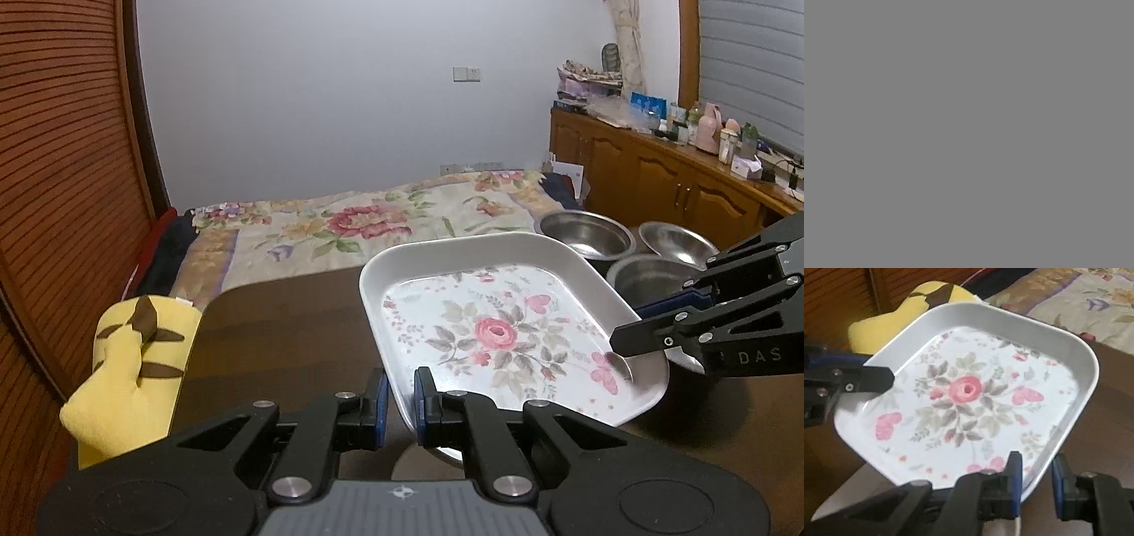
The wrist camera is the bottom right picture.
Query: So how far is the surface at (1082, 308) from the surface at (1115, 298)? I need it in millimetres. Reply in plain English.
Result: The distance separating the surface at (1082, 308) and the surface at (1115, 298) is roughly 178 millimetres.
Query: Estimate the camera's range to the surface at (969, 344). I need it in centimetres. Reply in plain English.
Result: The camera sees the surface at (969, 344) at a depth of 21.1 centimetres.
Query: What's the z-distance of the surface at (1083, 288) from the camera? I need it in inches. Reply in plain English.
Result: Seen from the camera, the surface at (1083, 288) lies at a depth of 41.1 inches.
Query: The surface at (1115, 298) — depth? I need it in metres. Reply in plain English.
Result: The range from the camera to the surface at (1115, 298) is 0.989 metres.
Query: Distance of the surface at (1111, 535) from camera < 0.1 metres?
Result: Yes.
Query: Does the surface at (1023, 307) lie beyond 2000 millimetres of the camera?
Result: No.
